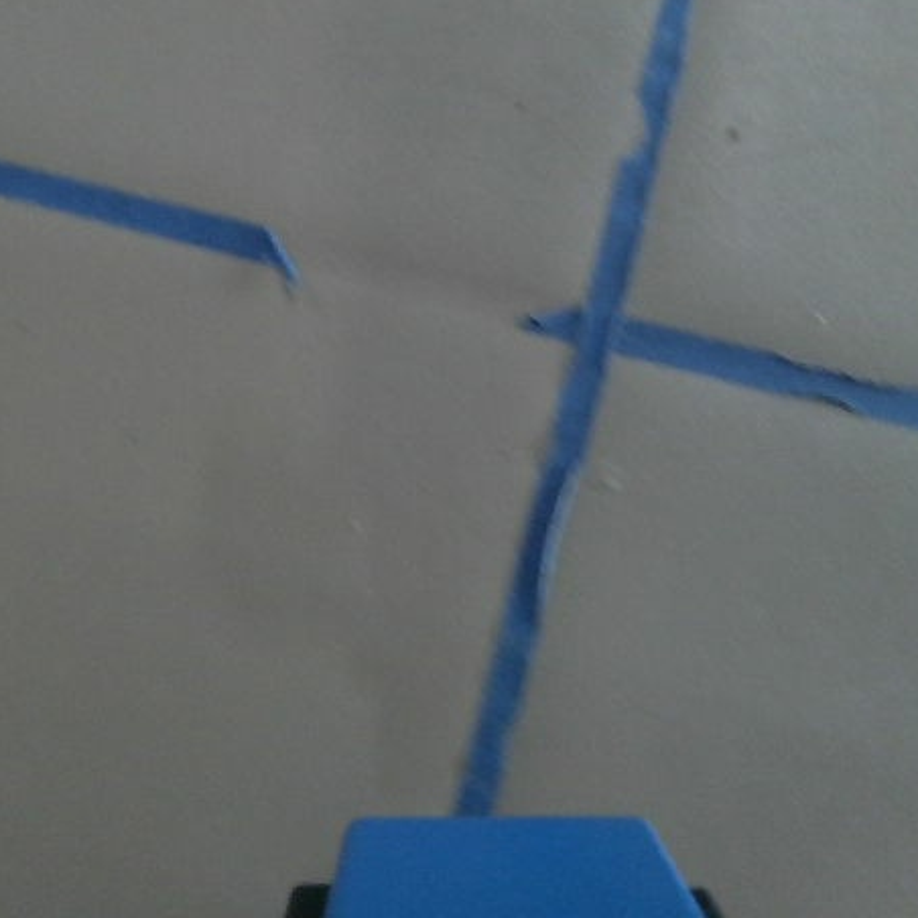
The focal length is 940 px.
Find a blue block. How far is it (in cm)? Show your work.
Location: (482, 866)
Edge pixels: (340, 868), (675, 868)
Size in pixels = 675 - 340 = 335 px
Real size ≈ 4.6 cm
Depth = focal length · real size / size in pixels = 940 · 4.6 / 335 = 12.9 cm
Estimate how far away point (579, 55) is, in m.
0.25
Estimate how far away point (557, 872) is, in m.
0.13
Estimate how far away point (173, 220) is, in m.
0.26
